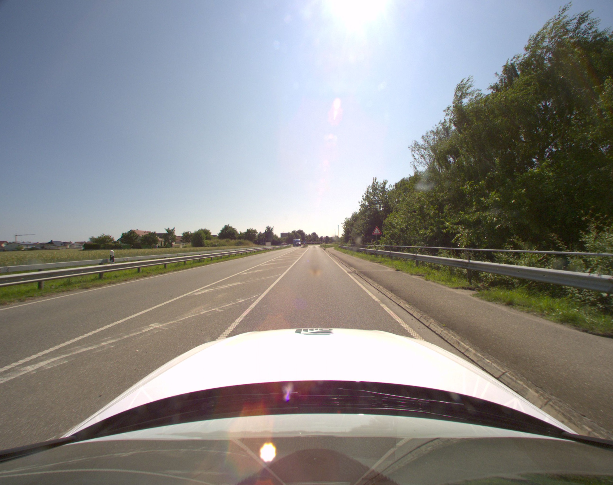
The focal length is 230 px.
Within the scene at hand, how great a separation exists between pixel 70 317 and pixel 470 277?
37.7ft

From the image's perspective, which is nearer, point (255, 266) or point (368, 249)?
point (255, 266)

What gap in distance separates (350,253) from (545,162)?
2067 cm

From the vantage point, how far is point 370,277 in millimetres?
9273

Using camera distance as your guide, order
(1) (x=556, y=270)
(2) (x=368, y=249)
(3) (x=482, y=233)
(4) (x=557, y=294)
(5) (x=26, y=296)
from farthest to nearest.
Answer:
(2) (x=368, y=249)
(3) (x=482, y=233)
(5) (x=26, y=296)
(1) (x=556, y=270)
(4) (x=557, y=294)

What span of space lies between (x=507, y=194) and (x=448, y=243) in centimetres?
592

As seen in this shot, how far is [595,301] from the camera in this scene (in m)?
4.74

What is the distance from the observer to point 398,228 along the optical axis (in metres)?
18.9

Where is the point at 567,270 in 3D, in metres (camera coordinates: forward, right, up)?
(4.69, 5.25, -0.60)

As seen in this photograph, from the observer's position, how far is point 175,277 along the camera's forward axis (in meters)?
10.3

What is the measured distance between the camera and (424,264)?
492 inches

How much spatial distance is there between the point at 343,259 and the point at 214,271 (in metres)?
10.1

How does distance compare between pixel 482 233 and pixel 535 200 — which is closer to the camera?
pixel 535 200

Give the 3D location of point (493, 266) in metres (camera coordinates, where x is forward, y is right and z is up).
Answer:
(6.66, 5.30, -0.73)

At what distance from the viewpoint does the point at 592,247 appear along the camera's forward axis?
4.81 m

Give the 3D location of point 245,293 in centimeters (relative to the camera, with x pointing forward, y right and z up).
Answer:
(702, -199, -158)

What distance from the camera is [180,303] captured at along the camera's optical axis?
5.92 metres

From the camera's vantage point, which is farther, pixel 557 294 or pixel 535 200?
pixel 535 200

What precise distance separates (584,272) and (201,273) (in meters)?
13.0

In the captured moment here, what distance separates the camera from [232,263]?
58.0ft

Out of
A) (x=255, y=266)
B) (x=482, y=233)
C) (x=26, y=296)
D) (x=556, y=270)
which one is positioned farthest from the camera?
(x=255, y=266)

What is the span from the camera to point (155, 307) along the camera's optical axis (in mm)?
5516

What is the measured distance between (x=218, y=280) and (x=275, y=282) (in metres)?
2.54
